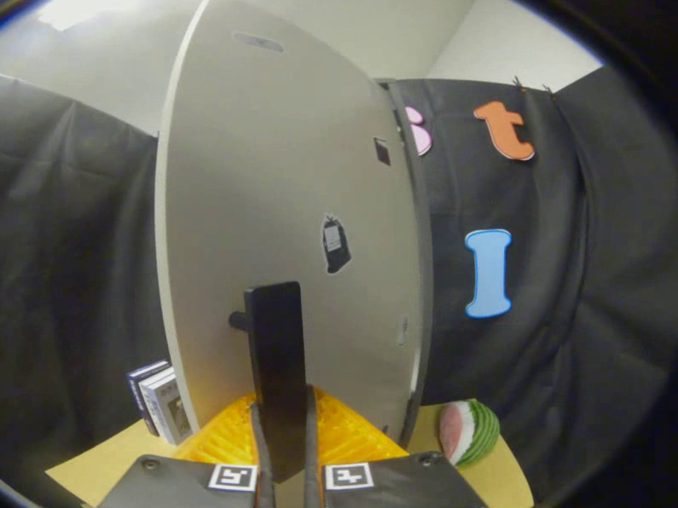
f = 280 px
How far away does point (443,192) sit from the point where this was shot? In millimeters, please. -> Roughly 753mm from the viewpoint.
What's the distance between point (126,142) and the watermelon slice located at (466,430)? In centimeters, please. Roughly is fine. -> Straight line: 144cm.
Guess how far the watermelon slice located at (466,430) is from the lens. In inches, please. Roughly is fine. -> Maybe 19in.
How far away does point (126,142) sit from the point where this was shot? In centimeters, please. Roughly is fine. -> Somewhere near 72cm.
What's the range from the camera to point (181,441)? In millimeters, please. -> Maybe 523mm.
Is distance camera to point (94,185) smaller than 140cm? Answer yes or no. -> yes
